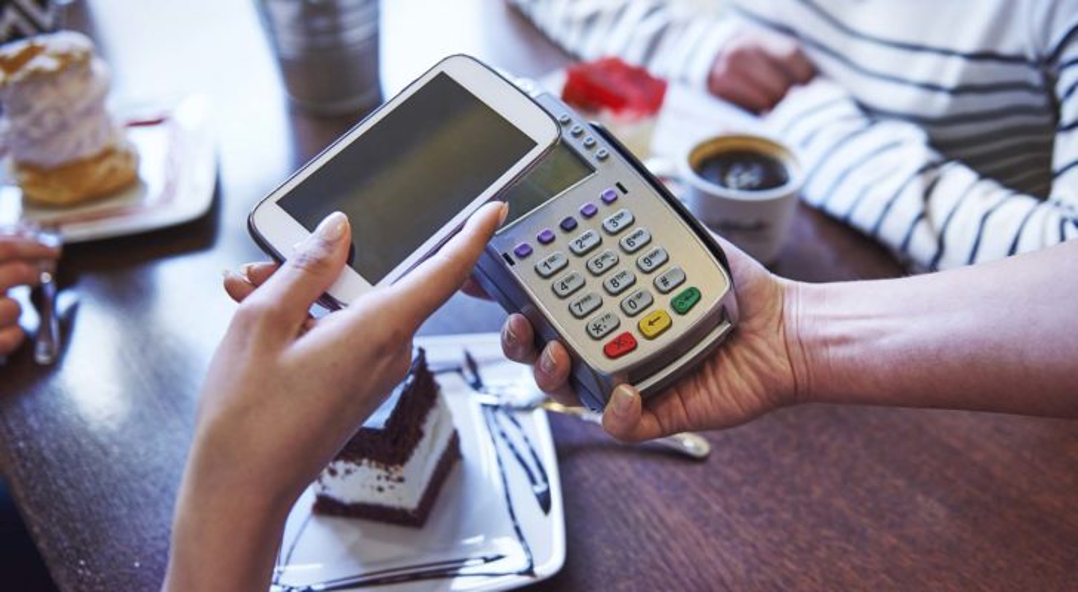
What's the range from the camera to the slice of chocolate cake (centimeters)? Return JSON.
Answer: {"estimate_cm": 55.4}
Can you tell how far the white smartphone located at [410, 173] is from the camera (centimeters)? Return JSON.
Answer: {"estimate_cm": 53.5}
What's the distance from my viewpoint to the coffee cup located at [744, 190] (centimeters)? Return JSON.
Answer: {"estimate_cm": 67.4}
With the gripper opened to 10 centimeters, will the white smartphone located at [410, 173] fit between the fingers? Return JSON.
Answer: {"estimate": true}
How wide do my fingers need to spread to hold the slice of chocolate cake (centimeters)? Return JSON.
Answer: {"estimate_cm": 5.1}
What's the grasp width for the payment card terminal (centimeters)? Return JSON.
Answer: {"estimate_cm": 9.3}
How long is the white smartphone located at [410, 173] please (centimeters)? Return JSON.
Answer: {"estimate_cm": 14.4}
